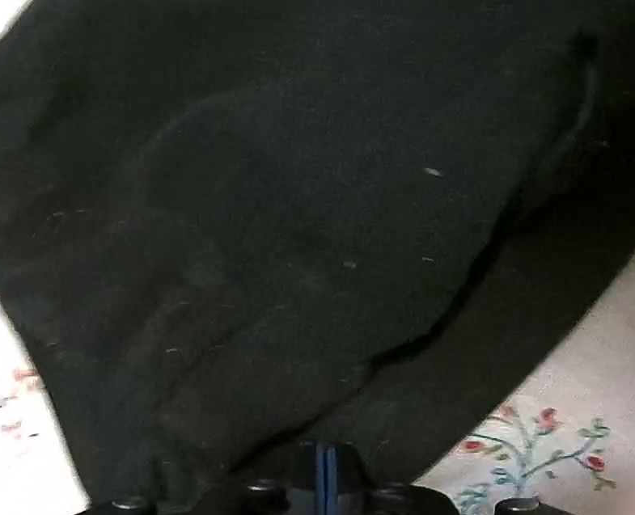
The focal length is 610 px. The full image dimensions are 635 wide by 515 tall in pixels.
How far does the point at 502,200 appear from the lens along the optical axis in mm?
164

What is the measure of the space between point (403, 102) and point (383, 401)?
0.089 m

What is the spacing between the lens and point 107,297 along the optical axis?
0.185m

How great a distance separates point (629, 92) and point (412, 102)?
69 mm

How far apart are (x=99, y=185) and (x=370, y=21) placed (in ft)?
0.347

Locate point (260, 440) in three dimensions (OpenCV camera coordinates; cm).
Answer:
(-1.6, 5.1, 16.3)

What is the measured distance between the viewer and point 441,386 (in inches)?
6.25

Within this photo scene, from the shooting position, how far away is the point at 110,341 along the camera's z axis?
182mm

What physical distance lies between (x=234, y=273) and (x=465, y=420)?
80 mm

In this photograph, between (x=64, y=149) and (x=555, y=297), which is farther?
(x=64, y=149)

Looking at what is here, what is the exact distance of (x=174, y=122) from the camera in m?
0.195

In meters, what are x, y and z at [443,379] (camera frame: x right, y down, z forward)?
(0.034, 0.033, 0.159)

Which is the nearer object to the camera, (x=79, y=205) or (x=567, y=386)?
(x=567, y=386)

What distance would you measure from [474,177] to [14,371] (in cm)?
16.5

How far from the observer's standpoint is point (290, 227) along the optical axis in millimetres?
179

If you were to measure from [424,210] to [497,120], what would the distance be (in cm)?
3.6

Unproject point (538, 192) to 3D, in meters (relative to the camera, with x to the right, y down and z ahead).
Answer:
(0.063, -0.019, 0.163)

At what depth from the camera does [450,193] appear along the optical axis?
168 millimetres

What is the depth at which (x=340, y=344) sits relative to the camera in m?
0.167

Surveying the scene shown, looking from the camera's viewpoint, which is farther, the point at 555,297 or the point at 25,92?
the point at 25,92

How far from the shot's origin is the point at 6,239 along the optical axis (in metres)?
0.199
